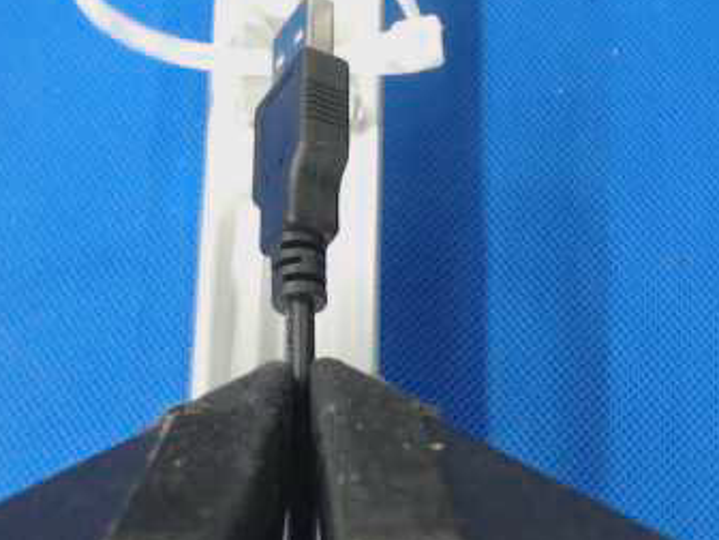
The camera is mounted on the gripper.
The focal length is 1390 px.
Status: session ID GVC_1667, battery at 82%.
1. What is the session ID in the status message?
The session ID is GVC_1667.
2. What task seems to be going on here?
The gripper seems to be holding or handling a black USB cable just behind its connector.
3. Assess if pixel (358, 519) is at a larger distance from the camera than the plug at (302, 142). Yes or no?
no
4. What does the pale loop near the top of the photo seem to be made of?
White plastic
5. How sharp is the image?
The image is somewhat soft and grainy, with fine details a bit blurred.
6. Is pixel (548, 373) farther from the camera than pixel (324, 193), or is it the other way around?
pixel (548, 373)
